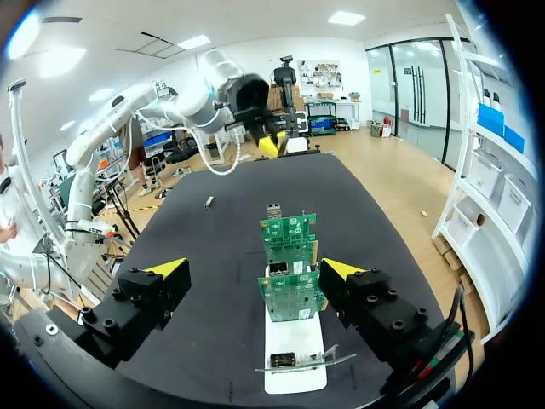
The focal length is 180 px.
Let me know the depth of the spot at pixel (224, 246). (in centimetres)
around 37.7 centimetres

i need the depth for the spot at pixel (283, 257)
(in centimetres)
around 23.2 centimetres

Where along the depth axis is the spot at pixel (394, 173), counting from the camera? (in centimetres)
around 182.1 centimetres

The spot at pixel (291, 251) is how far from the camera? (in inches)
around 8.9 inches

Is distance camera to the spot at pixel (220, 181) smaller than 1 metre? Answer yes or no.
yes

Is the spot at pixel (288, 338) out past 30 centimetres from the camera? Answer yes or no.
no

